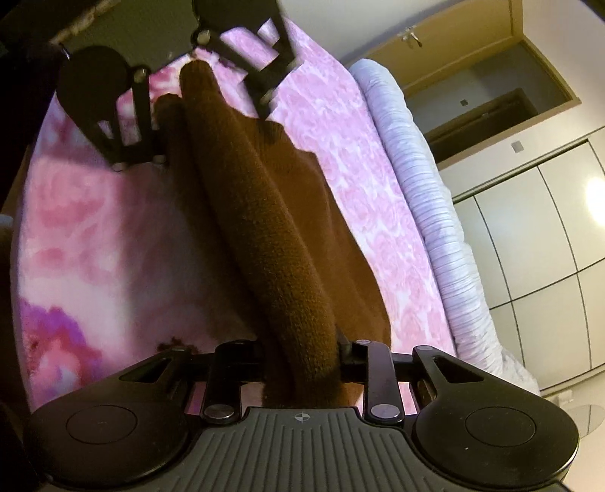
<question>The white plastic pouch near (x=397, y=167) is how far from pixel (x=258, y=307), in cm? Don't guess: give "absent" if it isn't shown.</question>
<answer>absent</answer>
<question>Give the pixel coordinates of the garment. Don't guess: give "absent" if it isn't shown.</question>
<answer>(x=264, y=235)</answer>
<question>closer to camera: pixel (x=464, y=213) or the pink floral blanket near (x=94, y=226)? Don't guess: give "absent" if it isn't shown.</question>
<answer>The pink floral blanket near (x=94, y=226)</answer>
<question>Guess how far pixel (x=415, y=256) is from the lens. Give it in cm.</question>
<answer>Roughly 62.5cm</answer>
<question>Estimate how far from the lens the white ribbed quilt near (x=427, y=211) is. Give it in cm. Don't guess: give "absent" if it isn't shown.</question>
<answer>Roughly 74.0cm</answer>
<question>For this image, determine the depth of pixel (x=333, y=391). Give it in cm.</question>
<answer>Roughly 9.5cm</answer>
